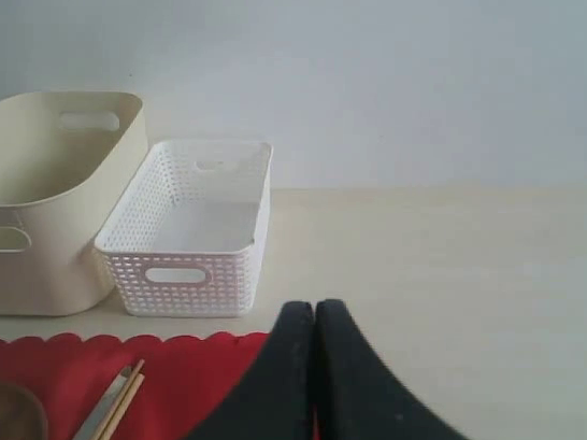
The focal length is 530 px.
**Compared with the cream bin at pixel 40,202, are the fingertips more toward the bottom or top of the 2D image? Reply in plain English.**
The fingertips are nearer the bottom of the 2D image than the cream bin at pixel 40,202.

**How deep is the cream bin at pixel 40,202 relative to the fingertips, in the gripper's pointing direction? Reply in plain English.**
The forward distance from the fingertips along the tool axis to the cream bin at pixel 40,202 is 31.6cm.

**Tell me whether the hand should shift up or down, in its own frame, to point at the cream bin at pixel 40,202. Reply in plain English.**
To aim directly at the cream bin at pixel 40,202, the end effector must shift, in its own frame, down.

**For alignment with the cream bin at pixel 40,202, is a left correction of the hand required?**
yes

